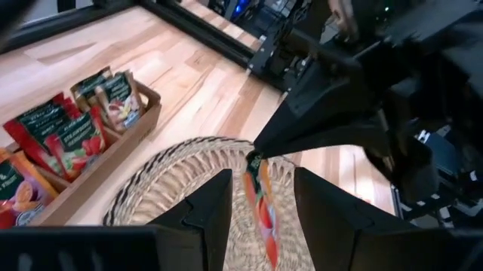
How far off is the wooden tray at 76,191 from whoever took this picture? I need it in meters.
approx. 0.243 meters
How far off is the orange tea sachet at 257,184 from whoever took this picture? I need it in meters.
approx. 0.147 meters
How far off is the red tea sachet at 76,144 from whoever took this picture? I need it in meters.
approx. 0.249 meters
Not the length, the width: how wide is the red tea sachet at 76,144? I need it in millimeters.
approx. 58 millimeters
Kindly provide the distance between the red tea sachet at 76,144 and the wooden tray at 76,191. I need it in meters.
approx. 0.048 meters
